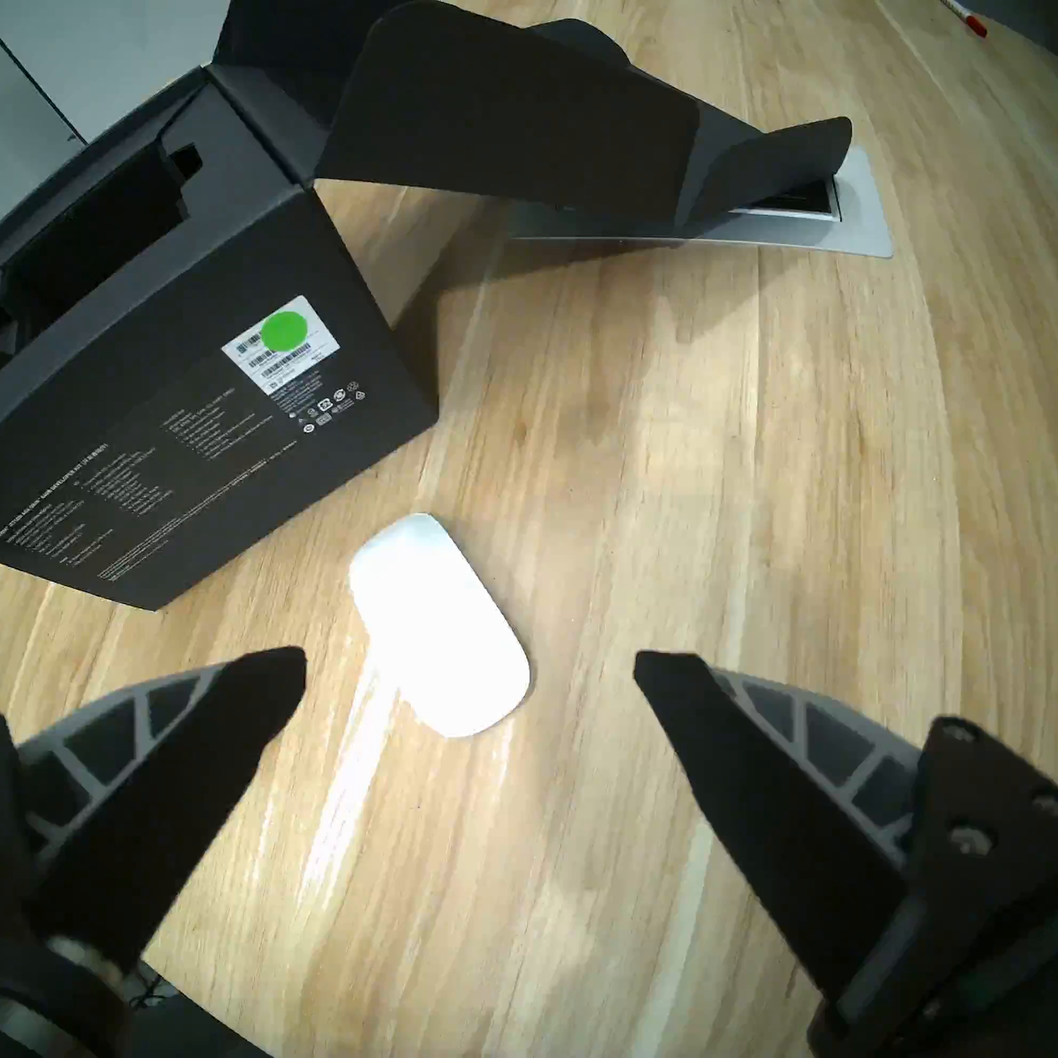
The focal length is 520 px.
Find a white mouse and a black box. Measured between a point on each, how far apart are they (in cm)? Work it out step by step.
White mouse: pixel (438, 630), depth ≈ 24.7 cm
Black box: pixel (167, 365), depth ≈ 18.8 cm
Offset across the image ≈ 15.0 cm
Depth offset = 24.7 - 18.8 = 5.9 cm
Straight-line distance = √(offset across the image² + depth offset²) = √(15.0² + 5.9²) = 16.1 cm
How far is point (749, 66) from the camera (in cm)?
36.8
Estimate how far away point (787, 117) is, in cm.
33.2
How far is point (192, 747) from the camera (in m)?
0.07
